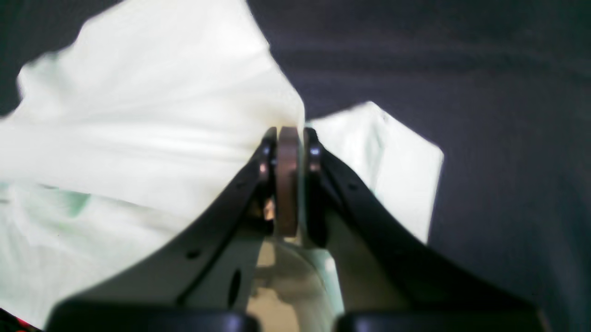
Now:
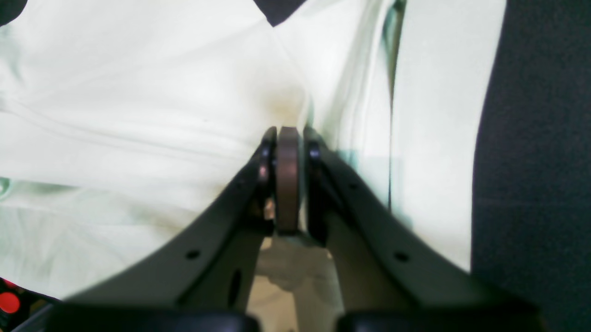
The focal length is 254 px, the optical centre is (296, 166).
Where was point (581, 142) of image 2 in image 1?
[491, 240]
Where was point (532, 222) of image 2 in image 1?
hidden
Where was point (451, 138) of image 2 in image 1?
hidden
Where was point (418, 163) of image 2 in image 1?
hidden
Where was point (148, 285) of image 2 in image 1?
on the gripper
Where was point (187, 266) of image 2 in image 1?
on the gripper
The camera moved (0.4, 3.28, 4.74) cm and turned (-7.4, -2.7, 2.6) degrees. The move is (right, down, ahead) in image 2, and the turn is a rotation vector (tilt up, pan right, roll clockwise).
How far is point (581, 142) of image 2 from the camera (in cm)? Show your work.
Match in image 1: (491, 240)
Lens distortion: too large to triangulate
Depth ≈ 11.5 cm
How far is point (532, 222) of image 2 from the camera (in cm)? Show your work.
Match in image 1: hidden, so can't triangulate
Depth ≈ 12.7 cm
